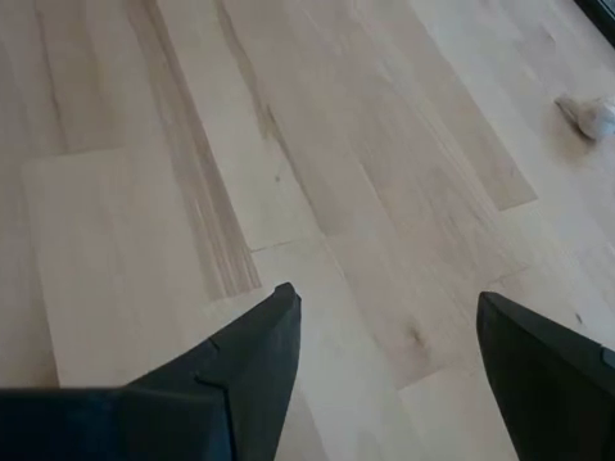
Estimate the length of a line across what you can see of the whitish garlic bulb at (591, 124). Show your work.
Physical size ≈ 3.4 cm
Edges: (591, 138), (592, 100)
Size in pixels = √((592 - 591)² + (138 - 100)²) = 38 px
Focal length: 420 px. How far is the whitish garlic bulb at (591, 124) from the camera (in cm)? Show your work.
Distance from the camera = focal length · physical size / size in pixels = 420 · 3.4 / 38 = 37.6 cm
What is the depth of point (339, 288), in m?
0.235
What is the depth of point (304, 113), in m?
0.289
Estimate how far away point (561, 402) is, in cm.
7.1
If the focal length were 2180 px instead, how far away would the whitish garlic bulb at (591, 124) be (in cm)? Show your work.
Distance from the camera = focal length · physical size / size in pixels = 2180 · 3.4 / 38 = 195.1 cm
